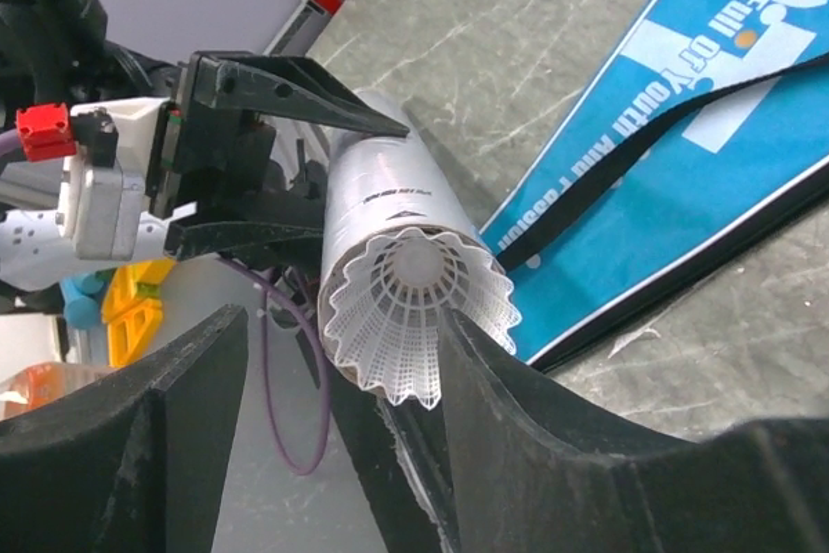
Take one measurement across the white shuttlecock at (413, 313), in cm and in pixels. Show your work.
Real span ≈ 6.4 cm
Edge pixels: (338, 365), (494, 259)
Span in the image = sqrt((494 - 338)^2 + (365 - 259)^2) = 189 px
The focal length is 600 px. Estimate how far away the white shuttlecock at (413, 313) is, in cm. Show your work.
Distance from the camera = focal length * real span / span in the image = 600 * 6.4 / 189 = 20.3 cm
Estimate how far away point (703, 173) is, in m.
0.360
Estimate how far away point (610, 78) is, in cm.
41.5
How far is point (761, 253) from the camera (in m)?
0.339
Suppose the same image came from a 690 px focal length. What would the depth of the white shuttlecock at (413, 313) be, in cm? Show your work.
Distance from the camera = focal length * real span / span in the image = 690 * 6.4 / 189 = 23.4 cm
